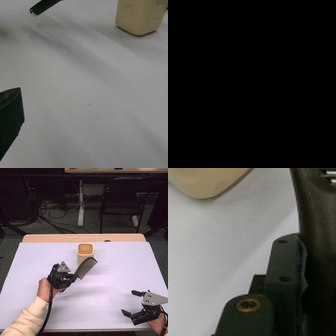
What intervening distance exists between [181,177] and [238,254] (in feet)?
0.20

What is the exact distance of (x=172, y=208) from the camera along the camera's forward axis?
232 millimetres

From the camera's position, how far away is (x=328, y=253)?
0.307 feet

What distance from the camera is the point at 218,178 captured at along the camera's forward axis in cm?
21.1

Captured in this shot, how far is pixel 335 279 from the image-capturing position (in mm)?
94

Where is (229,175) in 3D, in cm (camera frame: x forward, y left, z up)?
(21.7, 1.4, 5.3)

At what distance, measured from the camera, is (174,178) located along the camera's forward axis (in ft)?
0.70

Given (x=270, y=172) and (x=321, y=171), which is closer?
(x=321, y=171)

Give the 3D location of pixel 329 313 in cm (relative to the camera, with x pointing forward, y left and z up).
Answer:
(9.3, -2.5, -2.0)

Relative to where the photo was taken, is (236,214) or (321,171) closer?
(321,171)

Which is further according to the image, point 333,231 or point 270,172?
point 270,172

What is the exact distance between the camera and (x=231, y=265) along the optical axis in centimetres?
20.2

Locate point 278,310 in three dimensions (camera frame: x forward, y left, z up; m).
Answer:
(0.077, -0.007, -0.015)

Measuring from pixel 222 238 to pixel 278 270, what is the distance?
13.3 cm

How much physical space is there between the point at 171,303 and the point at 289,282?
13.6cm

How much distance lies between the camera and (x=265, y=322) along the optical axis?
6.7 centimetres

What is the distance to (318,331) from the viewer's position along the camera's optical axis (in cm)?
9.4

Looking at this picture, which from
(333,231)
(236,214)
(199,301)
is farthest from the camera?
(236,214)

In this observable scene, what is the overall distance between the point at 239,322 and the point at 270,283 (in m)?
0.01

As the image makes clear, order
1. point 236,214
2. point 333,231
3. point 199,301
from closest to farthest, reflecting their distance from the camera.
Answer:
1. point 333,231
2. point 199,301
3. point 236,214

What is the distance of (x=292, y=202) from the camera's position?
0.710ft

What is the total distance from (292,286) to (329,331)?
2.8 cm
